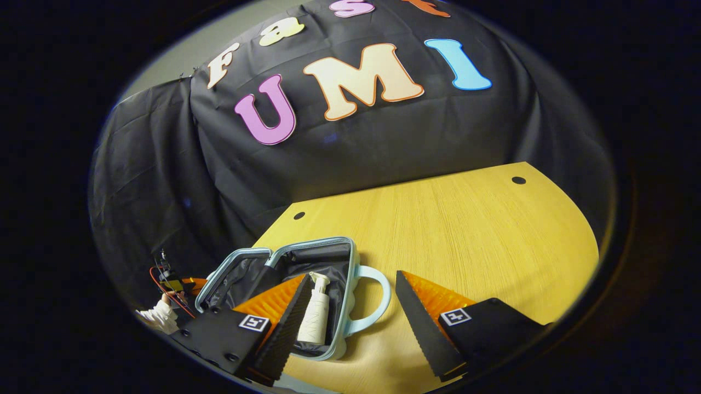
Query: Of the point at [253, 187] and the open suitcase at [285, 273], is the latter farther from the camera?
Result: No.
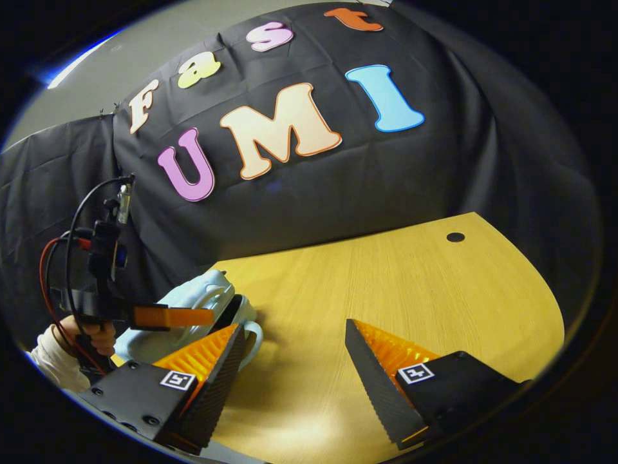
Query: Of the point at [335, 342] and the table at [396, 283], is the latter farther from the camera?
Result: Yes.
